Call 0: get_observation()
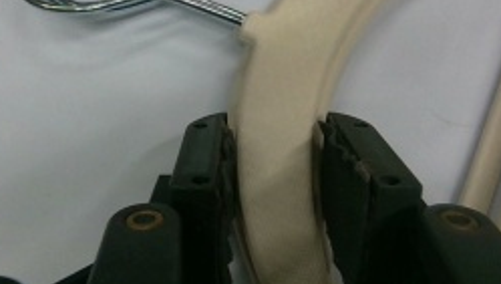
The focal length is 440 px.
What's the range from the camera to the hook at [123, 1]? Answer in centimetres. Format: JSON {"estimate_cm": 13.2}
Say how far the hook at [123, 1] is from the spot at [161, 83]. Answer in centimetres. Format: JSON {"estimate_cm": 3.1}
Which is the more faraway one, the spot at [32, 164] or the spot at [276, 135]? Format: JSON {"estimate": "spot at [32, 164]"}
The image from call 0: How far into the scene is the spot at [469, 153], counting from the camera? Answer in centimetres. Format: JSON {"estimate_cm": 11.2}
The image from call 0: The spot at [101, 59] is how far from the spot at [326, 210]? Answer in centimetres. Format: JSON {"estimate_cm": 8.0}
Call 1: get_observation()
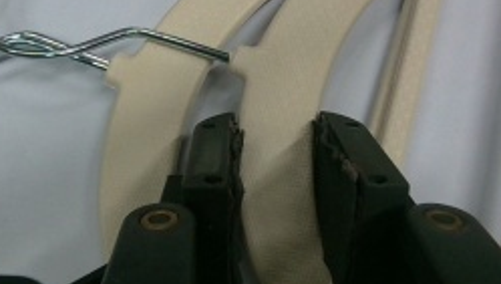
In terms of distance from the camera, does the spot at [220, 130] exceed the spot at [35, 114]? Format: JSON {"estimate": false}
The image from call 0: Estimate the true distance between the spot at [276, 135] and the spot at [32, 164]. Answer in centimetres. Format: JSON {"estimate_cm": 7.0}
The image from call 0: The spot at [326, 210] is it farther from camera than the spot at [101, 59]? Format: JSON {"estimate": false}
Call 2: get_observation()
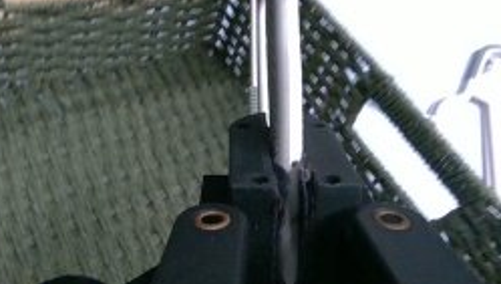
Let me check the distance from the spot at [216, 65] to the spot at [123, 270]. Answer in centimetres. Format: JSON {"estimate_cm": 19.3}
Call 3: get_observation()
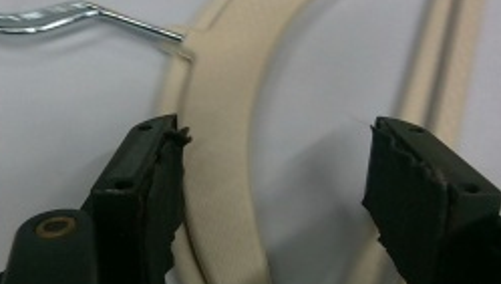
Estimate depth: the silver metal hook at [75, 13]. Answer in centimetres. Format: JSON {"estimate_cm": 13.4}
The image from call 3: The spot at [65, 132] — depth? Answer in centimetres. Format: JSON {"estimate_cm": 12.0}
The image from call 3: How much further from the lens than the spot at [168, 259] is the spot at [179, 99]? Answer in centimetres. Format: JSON {"estimate_cm": 3.4}
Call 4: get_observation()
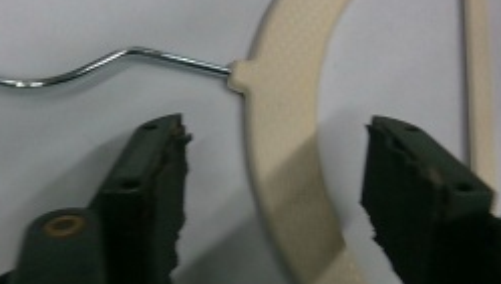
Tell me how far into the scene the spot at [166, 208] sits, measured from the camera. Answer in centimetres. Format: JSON {"estimate_cm": 7.9}
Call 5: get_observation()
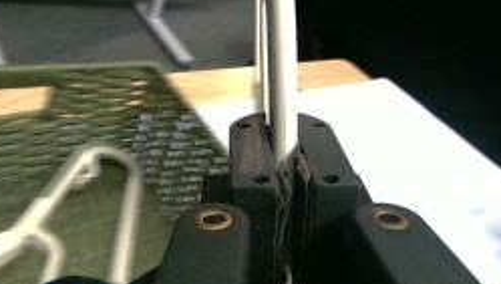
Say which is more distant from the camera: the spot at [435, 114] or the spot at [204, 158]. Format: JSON {"estimate": "spot at [435, 114]"}
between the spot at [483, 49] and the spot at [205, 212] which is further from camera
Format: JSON {"estimate": "spot at [483, 49]"}
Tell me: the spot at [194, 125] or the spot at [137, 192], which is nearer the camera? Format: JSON {"estimate": "spot at [194, 125]"}
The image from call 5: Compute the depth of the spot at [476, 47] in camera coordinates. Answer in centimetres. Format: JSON {"estimate_cm": 137.0}
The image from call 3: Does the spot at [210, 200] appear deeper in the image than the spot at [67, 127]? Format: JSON {"estimate": false}
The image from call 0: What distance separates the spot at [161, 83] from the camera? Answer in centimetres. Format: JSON {"estimate_cm": 12.4}
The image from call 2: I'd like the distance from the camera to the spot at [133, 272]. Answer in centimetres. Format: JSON {"estimate_cm": 26.3}
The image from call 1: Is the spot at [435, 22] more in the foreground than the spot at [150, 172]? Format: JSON {"estimate": false}
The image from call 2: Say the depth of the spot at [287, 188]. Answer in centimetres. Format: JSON {"estimate_cm": 8.8}
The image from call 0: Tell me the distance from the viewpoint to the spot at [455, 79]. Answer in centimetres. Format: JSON {"estimate_cm": 11.9}
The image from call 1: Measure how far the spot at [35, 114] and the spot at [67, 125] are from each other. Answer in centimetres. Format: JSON {"estimate_cm": 1.0}
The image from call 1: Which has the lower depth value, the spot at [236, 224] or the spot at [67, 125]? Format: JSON {"estimate": "spot at [236, 224]"}
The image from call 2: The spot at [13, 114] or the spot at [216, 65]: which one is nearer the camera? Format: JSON {"estimate": "spot at [13, 114]"}
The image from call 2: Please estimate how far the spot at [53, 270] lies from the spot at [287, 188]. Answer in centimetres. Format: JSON {"estimate_cm": 21.2}
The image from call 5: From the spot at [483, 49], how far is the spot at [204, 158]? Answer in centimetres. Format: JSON {"estimate_cm": 129.6}
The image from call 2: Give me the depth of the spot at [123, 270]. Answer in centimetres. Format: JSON {"estimate_cm": 26.1}
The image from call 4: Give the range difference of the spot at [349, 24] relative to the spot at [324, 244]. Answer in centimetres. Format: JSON {"estimate_cm": 2.3}
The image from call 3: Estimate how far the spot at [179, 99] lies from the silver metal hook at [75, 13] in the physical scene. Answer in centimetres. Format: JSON {"estimate_cm": 4.9}
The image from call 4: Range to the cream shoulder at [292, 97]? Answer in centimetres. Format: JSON {"estimate_cm": 12.1}
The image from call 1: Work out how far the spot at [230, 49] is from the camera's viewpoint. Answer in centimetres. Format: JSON {"estimate_cm": 12.3}
